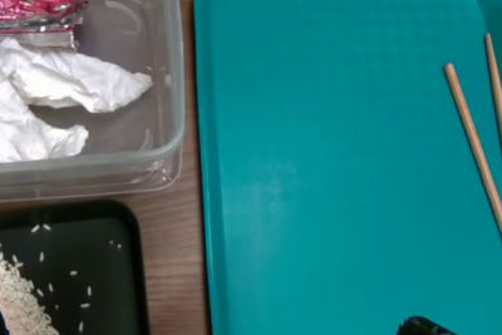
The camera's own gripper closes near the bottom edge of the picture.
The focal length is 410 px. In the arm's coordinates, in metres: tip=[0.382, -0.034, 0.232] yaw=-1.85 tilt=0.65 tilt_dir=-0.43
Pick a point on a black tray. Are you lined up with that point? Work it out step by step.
Black tray: pixel (93, 236)
Spot straight below the gripper: (169, 283)
Offset right in the picture ≈ -0.061 m
Offset up in the picture ≈ 0.036 m
Picture right, in the arm's axes = (cos(yaw), sin(yaw)) = (cos(-1.85), sin(-1.85)) = (-0.276, -0.961)
Picture up, in the arm's axes = (-sin(yaw), cos(yaw)) = (0.961, -0.276)
Move = offset right × picture right + offset up × picture up = -0.061 × (-0.276, -0.961) + 0.036 × (0.961, -0.276) = (0.051, 0.049) m
New position = tip + move = (0.382, -0.034) + (0.051, 0.049) = (0.433, 0.015) m
Distance to move = √(0.051² + 0.049²) = 0.071 m
Lined up (within 0.02 m)? 0.071 ≥ 0.02, so no
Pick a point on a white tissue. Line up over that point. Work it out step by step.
White tissue: pixel (59, 78)
Spot straight below the gripper: (169, 283)
Offset right in the picture ≈ -0.085 m
Offset up in the picture ≈ 0.148 m
Picture right, in the arm's axes = (cos(yaw), sin(yaw)) = (cos(-1.85), sin(-1.85)) = (-0.276, -0.961)
Picture up, in the arm's axes = (-sin(yaw), cos(yaw)) = (0.961, -0.276)
Move = offset right × picture right + offset up × picture up = -0.085 × (-0.276, -0.961) + 0.148 × (0.961, -0.276) = (0.166, 0.041) m
New position = tip + move = (0.382, -0.034) + (0.166, 0.041) = (0.548, 0.007) m
Distance to move = √(0.166² + 0.041²) = 0.171 m
Already lined up (within 0.02 m)? 0.171 ≥ 0.02, so no
